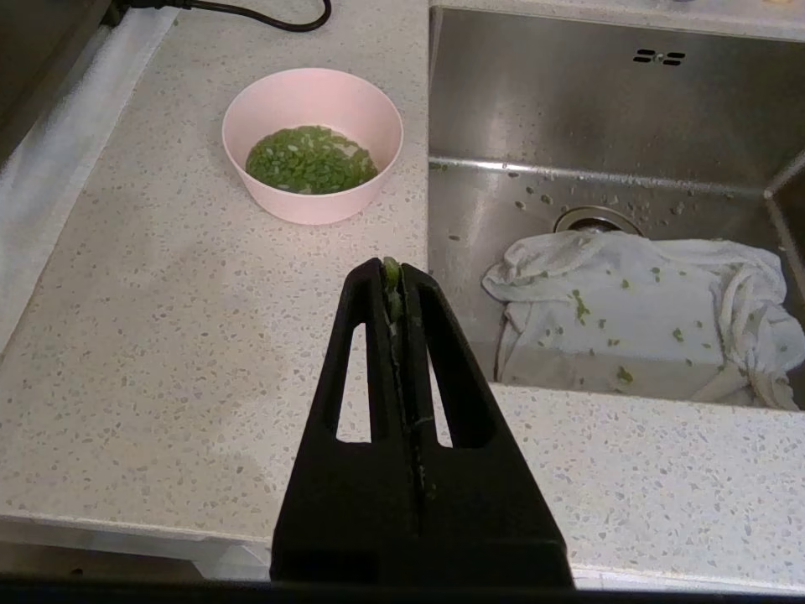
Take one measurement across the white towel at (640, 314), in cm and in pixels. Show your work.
Real size ~ 29.9 cm
Edges: (507, 303), (801, 329)
Apparent size = sqrt((801 - 507)**2 + (329 - 303)**2) = 295 px
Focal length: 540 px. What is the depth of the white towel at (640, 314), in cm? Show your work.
Distance = focal length * real size / apparent size = 540 * 29.9 / 295 = 54.7 cm
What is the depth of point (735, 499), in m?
0.272
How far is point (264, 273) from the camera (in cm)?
34.4
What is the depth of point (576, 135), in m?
0.605
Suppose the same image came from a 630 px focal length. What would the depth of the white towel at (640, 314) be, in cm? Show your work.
Distance = focal length * real size / apparent size = 630 * 29.9 / 295 = 63.9 cm
